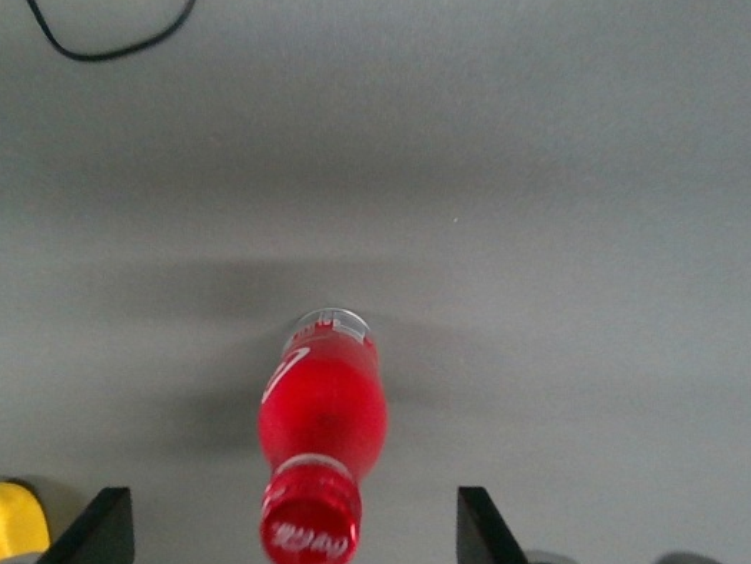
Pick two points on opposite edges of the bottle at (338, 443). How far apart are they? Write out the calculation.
Real size ~ 4.5 cm
Opposite edges: (261, 443), (382, 443)
Size in pixels = 382 - 261 = 121 px
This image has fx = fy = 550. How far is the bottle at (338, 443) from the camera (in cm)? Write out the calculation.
Distance from the camera = focal length * real size / size in pixels = 550 * 4.5 / 121 = 20.5 cm
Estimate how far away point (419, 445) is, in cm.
33.1
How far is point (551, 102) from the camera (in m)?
0.29
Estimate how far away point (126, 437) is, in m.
0.34
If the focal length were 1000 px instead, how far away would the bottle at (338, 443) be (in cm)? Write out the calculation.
Distance from the camera = focal length * real size / size in pixels = 1000 * 4.5 / 121 = 37.2 cm
